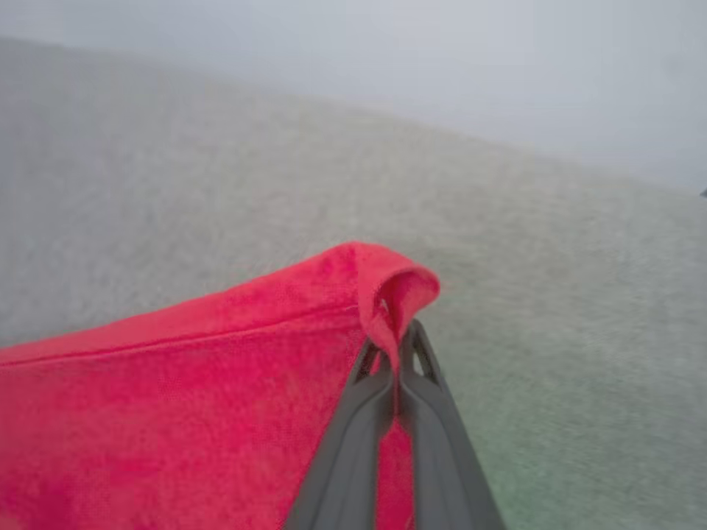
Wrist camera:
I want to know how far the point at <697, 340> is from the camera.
160 mm
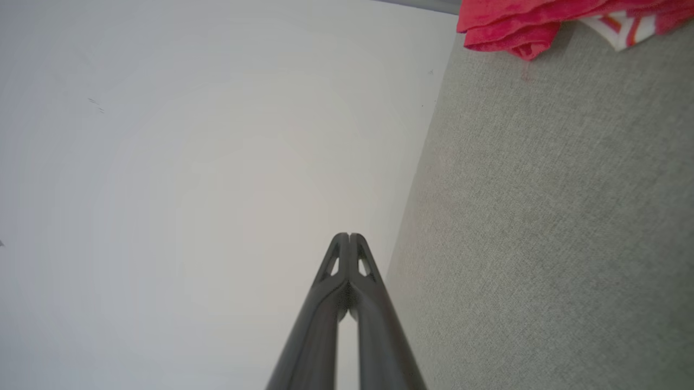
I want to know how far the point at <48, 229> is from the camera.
525 mm
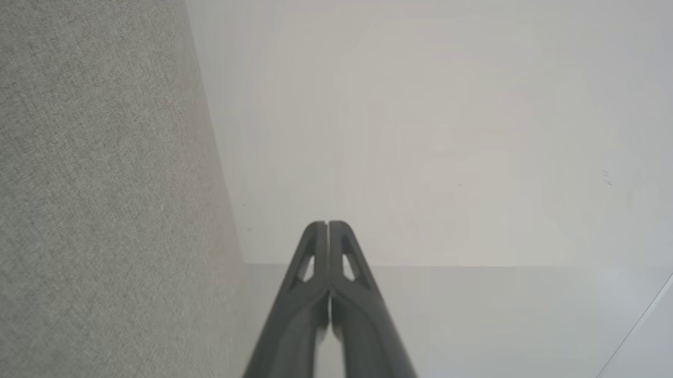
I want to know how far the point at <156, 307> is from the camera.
257 mm
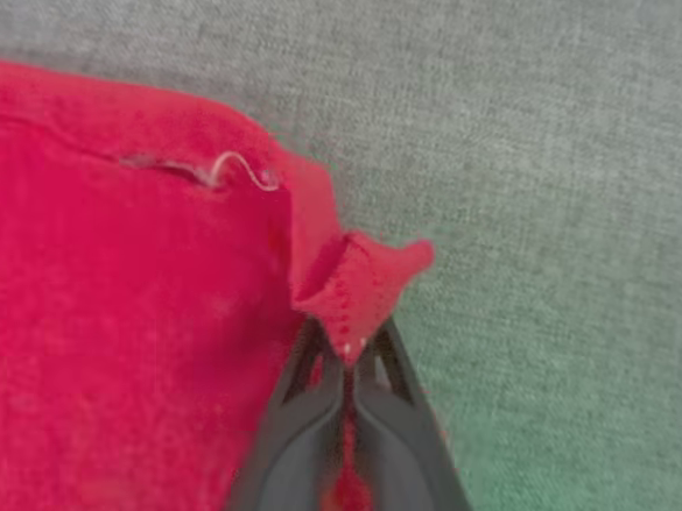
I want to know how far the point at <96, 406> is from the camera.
112 mm
